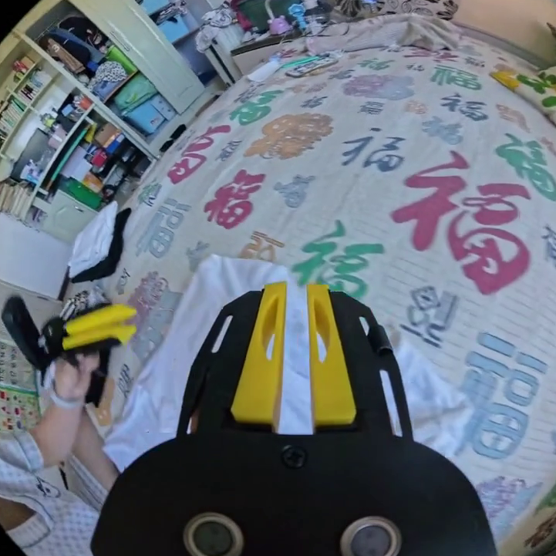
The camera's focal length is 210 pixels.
<question>How far is point x=366, y=112 from where the picture was taken?
1. 9.3 in
2. 5.1 in
3. 30.9 in
4. 16.9 in</question>
<answer>4</answer>
<question>How far is point x=241, y=169 from where the picture was taken?
1. 20.2 in
2. 59.8 in
3. 102.9 in
4. 34.8 in</question>
<answer>1</answer>
<question>How far is point x=151, y=193 from where the picture was taken?
1. 38.2 in
2. 25.7 in</question>
<answer>2</answer>
